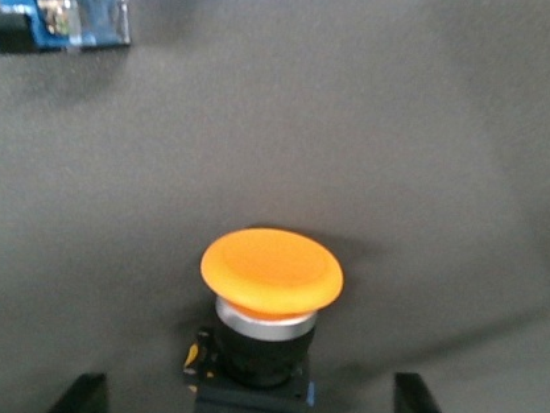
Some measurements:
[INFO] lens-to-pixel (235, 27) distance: 14.2 centimetres
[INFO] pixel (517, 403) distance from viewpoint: 17.7 centimetres
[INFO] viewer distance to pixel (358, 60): 14.4 centimetres
